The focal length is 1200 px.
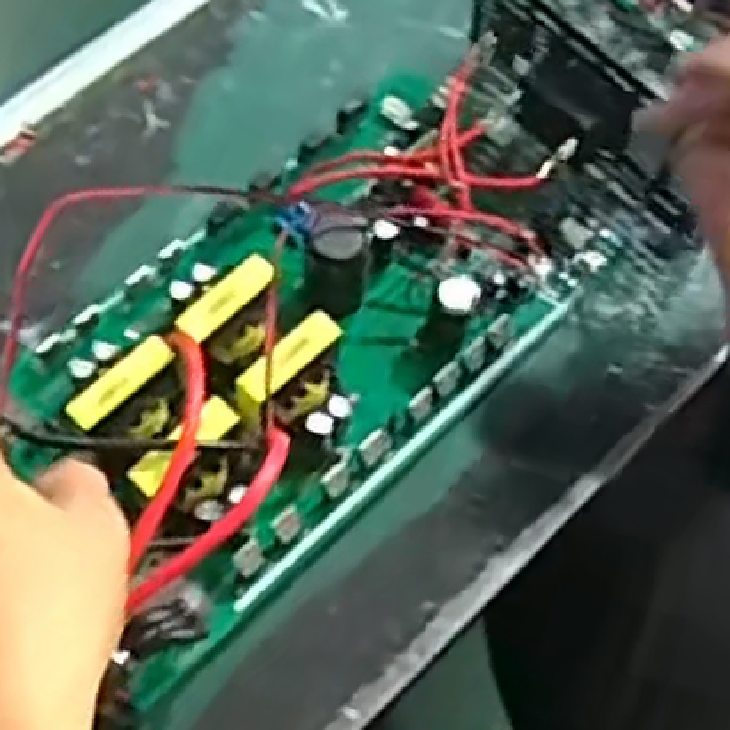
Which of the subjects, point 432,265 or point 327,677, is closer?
point 327,677

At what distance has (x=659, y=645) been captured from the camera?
58.7 centimetres

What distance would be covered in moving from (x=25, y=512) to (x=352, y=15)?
0.959 ft

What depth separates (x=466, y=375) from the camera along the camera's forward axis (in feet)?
1.476

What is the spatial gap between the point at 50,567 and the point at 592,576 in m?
0.347

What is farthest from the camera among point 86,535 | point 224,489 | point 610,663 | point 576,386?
point 610,663

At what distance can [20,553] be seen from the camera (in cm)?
32.1

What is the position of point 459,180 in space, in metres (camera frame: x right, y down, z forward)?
(0.036, -0.072, 0.465)

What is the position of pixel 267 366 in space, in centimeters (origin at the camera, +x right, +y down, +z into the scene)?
(-3.3, 0.0, 40.8)

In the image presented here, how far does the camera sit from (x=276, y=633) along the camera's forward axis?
0.419 m

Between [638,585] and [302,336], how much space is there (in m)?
0.264

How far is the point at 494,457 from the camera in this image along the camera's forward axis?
45.0 centimetres

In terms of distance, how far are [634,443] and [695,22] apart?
0.189 meters

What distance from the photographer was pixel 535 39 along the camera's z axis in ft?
1.508

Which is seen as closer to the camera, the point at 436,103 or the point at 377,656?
the point at 377,656

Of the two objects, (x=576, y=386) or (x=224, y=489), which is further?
(x=576, y=386)

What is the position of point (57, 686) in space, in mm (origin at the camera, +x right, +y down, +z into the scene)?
(-77, 81, 302)

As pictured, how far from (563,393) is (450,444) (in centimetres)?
5.0

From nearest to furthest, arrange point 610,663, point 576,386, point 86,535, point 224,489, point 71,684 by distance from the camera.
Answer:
point 71,684
point 86,535
point 224,489
point 576,386
point 610,663

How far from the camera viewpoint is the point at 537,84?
0.455 meters

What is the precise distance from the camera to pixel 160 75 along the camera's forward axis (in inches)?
20.23

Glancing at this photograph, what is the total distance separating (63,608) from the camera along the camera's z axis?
0.316 meters

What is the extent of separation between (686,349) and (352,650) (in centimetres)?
17.6
